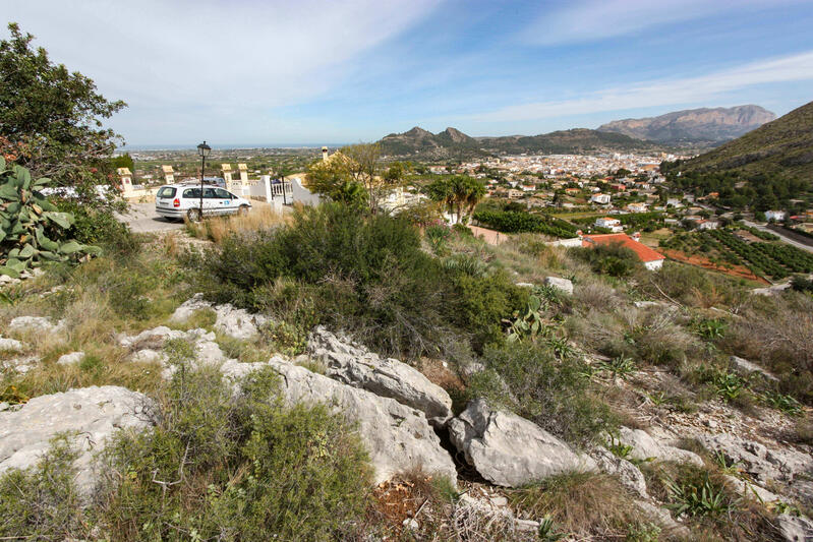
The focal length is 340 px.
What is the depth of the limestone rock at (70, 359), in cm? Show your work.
Endpoints: (57, 362), (84, 355)
Real size ≈ 25.4 cm
Size in pixels = sqrt((84 - 57)^2 + (362 - 355)^2) = 28 px
Depth = focal length * real size / size in pixels = 340 * 25.4 / 28 = 308.4 cm
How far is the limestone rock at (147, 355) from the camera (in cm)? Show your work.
Endpoints: (132, 354), (167, 358)
Real size ≈ 33.9 cm
Size in pixels = sqrt((167 - 132)^2 + (358 - 354)^2) = 35 px
Depth = focal length * real size / size in pixels = 340 * 33.9 / 35 = 329.3 cm
